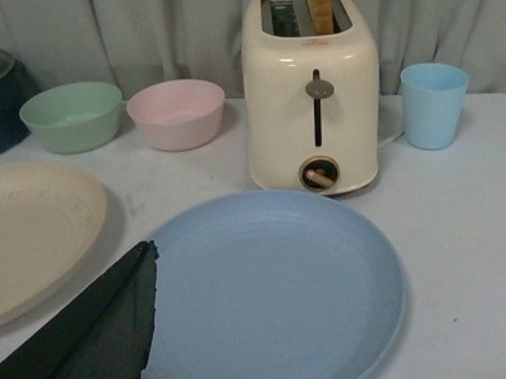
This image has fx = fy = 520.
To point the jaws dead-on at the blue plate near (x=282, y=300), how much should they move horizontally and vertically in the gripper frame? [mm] Move 26 mm to the left and 255 mm down.
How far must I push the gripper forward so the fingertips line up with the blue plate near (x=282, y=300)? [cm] Looks like 21.2 cm.
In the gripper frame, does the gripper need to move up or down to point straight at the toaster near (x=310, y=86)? For pointing at the toaster near (x=310, y=86), the required vertical shift in the gripper's own frame is down.
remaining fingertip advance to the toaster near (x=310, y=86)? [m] 0.327 m forward.
